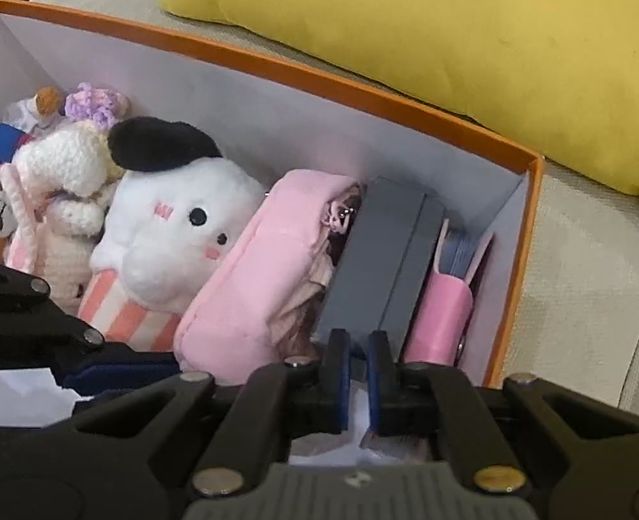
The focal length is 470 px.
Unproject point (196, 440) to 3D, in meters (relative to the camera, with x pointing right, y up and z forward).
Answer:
(-0.022, -0.032, 0.077)

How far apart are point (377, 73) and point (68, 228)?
21.9 cm

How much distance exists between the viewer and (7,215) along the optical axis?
0.704ft

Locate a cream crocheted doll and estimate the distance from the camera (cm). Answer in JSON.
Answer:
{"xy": [68, 169], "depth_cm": 19.8}

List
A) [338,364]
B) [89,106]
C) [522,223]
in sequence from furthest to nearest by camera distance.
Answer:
[89,106], [522,223], [338,364]

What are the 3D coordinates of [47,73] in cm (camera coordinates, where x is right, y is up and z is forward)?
(-17.2, 11.1, 24.4)

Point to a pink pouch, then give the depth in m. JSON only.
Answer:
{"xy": [254, 284], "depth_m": 0.174}

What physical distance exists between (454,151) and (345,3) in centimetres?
16.1

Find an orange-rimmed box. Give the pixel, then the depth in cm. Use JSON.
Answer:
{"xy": [254, 58], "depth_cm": 17.2}

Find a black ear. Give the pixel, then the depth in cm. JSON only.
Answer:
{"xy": [164, 145], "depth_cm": 18.9}

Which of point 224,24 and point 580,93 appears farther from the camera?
point 224,24

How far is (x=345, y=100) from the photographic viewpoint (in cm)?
17.3

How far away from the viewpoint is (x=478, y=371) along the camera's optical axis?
0.154 metres

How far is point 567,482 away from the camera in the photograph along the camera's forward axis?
5.3cm

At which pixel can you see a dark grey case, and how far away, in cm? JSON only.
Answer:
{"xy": [382, 259], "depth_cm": 18.6}

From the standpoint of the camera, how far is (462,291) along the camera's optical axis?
0.178 metres

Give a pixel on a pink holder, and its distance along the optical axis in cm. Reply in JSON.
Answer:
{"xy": [439, 316], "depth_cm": 17.5}

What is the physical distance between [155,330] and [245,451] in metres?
0.141

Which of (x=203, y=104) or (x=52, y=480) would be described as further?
(x=203, y=104)

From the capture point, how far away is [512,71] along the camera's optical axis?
0.842ft

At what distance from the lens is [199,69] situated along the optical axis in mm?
189

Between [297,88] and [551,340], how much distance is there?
20.6 centimetres

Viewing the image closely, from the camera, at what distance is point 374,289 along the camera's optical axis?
0.181m
